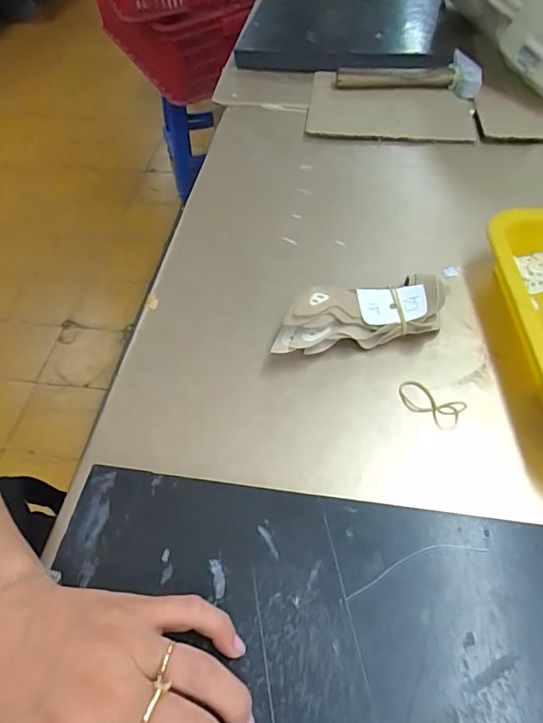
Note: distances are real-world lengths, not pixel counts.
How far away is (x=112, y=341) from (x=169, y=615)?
1191mm

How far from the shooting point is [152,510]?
0.30 meters

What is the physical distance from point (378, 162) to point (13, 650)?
551mm

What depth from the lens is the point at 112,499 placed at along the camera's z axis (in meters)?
0.30

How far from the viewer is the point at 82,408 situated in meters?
1.23

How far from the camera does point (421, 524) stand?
285mm

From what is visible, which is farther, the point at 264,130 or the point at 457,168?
the point at 264,130

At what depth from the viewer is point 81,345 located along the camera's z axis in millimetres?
1350

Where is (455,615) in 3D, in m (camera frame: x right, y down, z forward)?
(0.097, 0.134, 0.256)

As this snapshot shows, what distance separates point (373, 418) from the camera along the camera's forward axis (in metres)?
0.36

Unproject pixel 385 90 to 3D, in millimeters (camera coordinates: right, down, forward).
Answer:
(150, -359, 643)

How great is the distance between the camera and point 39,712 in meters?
0.19

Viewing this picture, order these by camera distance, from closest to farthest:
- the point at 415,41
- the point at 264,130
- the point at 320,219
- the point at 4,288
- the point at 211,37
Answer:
the point at 320,219 < the point at 264,130 < the point at 415,41 < the point at 211,37 < the point at 4,288

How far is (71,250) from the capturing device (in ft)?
5.33

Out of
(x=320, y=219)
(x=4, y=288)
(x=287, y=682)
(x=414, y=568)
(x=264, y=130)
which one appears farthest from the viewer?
(x=4, y=288)

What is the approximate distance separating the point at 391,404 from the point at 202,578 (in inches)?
7.20

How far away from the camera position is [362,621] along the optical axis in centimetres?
25.7

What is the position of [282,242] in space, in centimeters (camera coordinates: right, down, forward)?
(1.1, -11.8, 48.3)

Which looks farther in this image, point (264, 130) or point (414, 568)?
point (264, 130)

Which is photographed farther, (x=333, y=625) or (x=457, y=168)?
(x=457, y=168)

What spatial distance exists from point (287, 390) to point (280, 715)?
20.3 cm

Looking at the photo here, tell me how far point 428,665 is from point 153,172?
1845 mm

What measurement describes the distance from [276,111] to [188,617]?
0.61 meters
